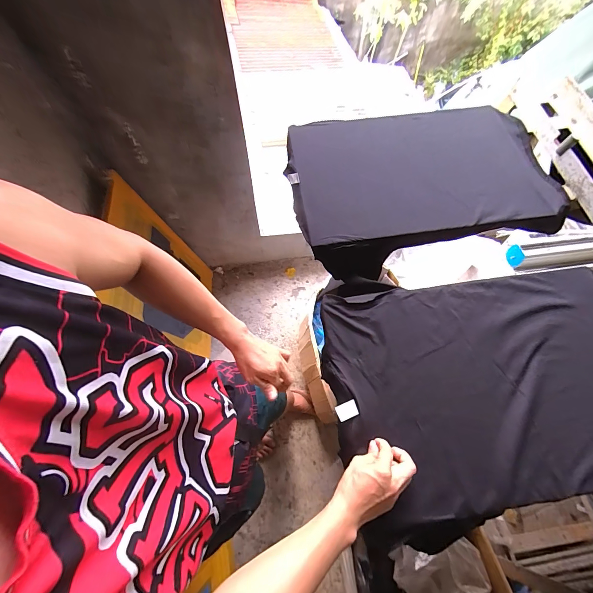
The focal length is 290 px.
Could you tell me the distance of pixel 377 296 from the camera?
0.62m

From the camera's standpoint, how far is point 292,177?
75.5 cm

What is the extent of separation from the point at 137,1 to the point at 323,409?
1.21 meters

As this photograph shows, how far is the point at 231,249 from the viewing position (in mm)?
1468

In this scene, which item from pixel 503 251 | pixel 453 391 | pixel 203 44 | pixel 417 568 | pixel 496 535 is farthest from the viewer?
pixel 503 251

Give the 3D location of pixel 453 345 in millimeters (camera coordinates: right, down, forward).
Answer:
(313, 99, 584)

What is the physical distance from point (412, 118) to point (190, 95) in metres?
0.61

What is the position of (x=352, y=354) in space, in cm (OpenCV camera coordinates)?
(11.2, 11.5, 58.3)

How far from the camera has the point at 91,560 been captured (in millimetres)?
206

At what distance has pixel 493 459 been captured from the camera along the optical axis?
503mm

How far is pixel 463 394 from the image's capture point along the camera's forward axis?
1.791 feet

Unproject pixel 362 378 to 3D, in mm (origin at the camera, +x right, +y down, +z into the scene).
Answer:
(126, 157, 558)

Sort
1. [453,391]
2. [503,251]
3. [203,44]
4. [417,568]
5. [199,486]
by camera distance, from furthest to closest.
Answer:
[503,251]
[417,568]
[203,44]
[453,391]
[199,486]

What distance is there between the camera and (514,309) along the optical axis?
2.023 feet

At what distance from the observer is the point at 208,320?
19.73 inches

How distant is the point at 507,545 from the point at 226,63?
173.1cm

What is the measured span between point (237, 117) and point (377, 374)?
795mm

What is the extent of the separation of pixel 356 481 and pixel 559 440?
37.8 centimetres

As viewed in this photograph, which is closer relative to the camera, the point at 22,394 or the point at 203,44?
the point at 22,394

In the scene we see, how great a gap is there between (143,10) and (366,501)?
989mm

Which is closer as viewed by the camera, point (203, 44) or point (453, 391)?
point (453, 391)

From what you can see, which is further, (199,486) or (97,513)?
(199,486)

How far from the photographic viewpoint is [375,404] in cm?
54.2
